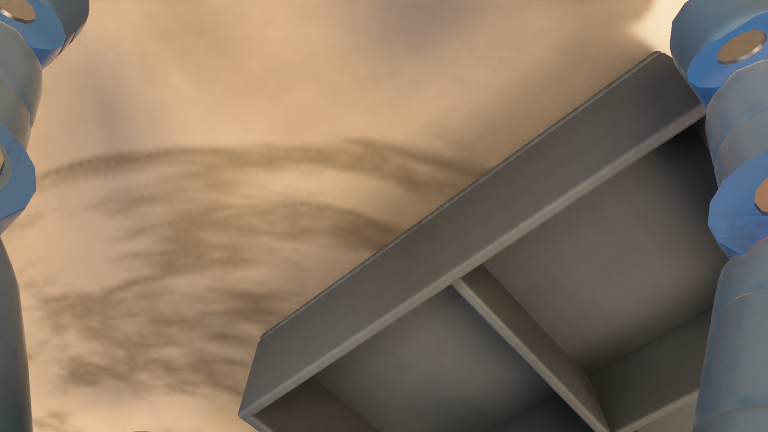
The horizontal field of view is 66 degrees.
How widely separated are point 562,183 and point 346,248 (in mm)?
63

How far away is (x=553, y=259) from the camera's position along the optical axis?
159mm

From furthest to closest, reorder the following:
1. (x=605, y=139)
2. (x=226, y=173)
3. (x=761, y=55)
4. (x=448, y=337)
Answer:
(x=448, y=337) > (x=226, y=173) > (x=605, y=139) > (x=761, y=55)

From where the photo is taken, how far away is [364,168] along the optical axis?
5.88 inches

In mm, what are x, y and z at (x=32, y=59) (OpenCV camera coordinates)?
(-48, -21, 81)

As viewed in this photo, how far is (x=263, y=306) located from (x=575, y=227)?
0.292 feet

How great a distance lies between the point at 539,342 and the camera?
15.7 centimetres

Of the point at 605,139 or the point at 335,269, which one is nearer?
the point at 605,139

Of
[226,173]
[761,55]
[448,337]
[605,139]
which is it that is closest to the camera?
[761,55]

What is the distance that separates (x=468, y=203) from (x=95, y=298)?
110mm

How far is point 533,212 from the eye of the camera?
12.1 centimetres

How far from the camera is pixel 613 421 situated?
6.38 inches

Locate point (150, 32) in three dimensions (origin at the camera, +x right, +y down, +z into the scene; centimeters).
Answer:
(-5.2, -4.1, 13.3)

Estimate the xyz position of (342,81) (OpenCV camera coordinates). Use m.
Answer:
(-0.010, -0.031, 0.139)

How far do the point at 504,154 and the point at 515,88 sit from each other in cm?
1.7

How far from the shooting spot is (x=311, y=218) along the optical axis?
0.514 feet

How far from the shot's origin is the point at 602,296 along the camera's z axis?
16.5cm

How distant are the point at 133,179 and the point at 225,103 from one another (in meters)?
0.033

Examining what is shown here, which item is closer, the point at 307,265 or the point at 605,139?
the point at 605,139

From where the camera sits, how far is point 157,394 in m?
0.188

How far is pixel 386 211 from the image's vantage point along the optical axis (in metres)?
0.155

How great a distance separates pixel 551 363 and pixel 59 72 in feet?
0.458

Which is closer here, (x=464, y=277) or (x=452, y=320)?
(x=464, y=277)
